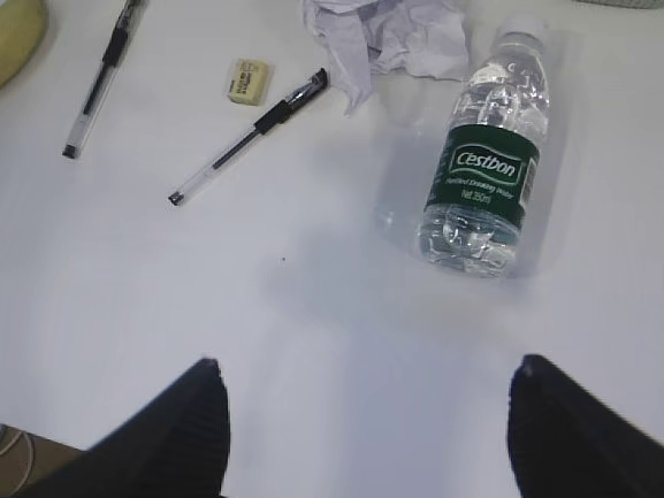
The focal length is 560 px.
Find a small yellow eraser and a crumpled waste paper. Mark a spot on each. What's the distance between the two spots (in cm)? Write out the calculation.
Small yellow eraser: at (246, 81), depth: about 42.5 cm
Crumpled waste paper: at (386, 39), depth: about 42.2 cm
Difference in the image plane: about 10.9 cm
Depth difference = 42.5 - 42.2 = 0.3 cm
Total distance = sqrt(difference in the image plane^2 + depth difference^2) = sqrt(10.9^2 + 0.3^2) = 10.9 cm
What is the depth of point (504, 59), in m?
0.365
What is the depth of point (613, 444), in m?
0.083
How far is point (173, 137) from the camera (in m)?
0.435
